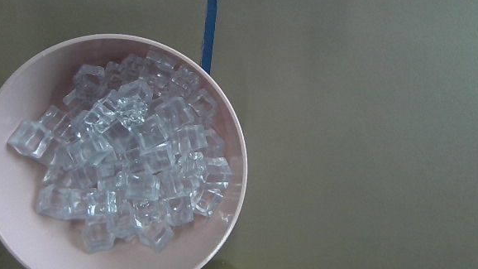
1. If you pull the pink bowl at (46, 243) toward the centre of the photo, on which side of it are you, right or left?
(A) left (B) right
B
2. To push the ice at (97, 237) off the nearer of the photo's left and right edges, which side of it do I poke, left or right?
(A) left (B) right
B
